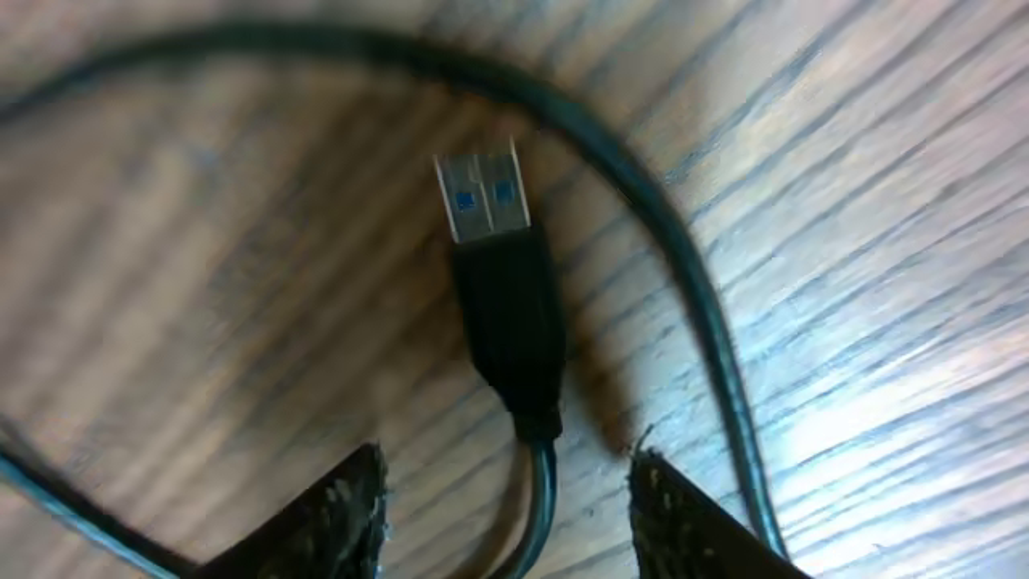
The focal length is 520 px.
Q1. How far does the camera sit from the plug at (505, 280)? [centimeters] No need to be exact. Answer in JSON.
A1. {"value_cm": 8}

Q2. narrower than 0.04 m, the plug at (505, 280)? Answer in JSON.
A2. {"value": true}

